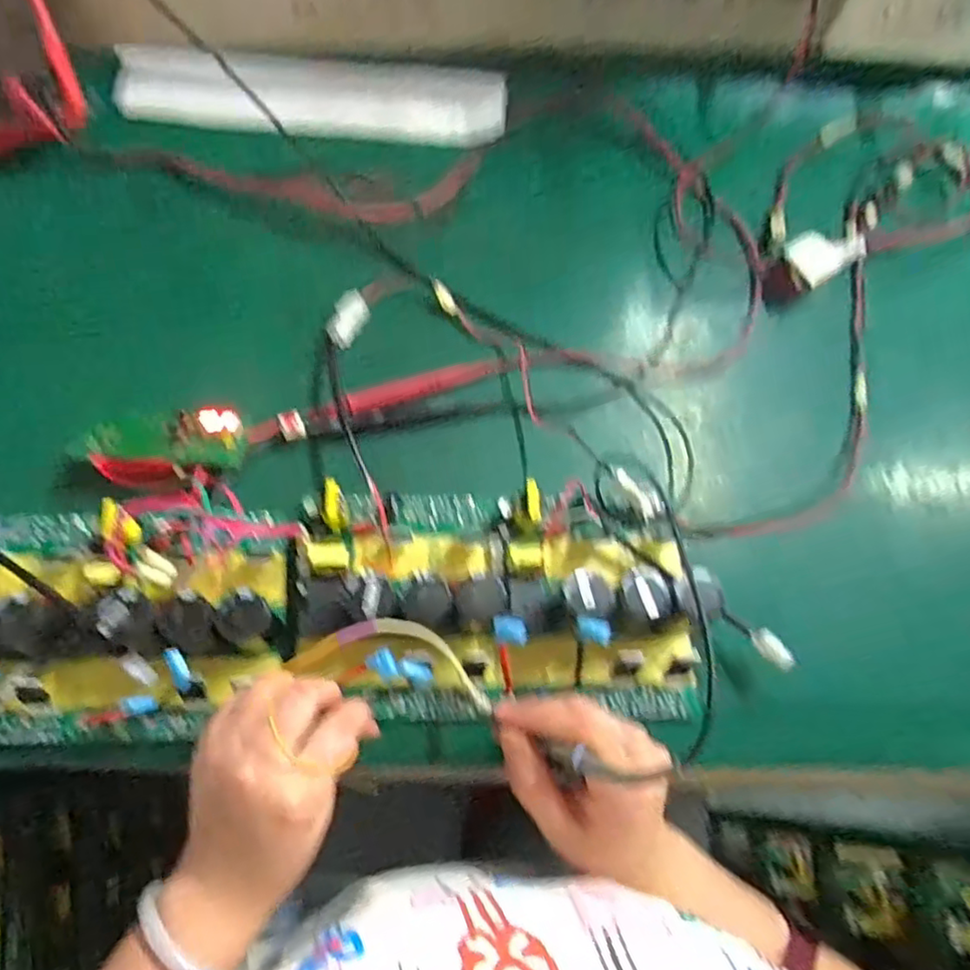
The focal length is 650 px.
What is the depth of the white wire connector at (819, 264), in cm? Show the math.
Endpoints: (795, 276), (862, 235)
True size ≈ 5.5 cm
Apparent size = √((862 − 795)² + (276 − 235)²) = 79 px
Distance from the camera = focal length × true size / apparent size = 650 × 5.5 / 79 = 45.3 cm
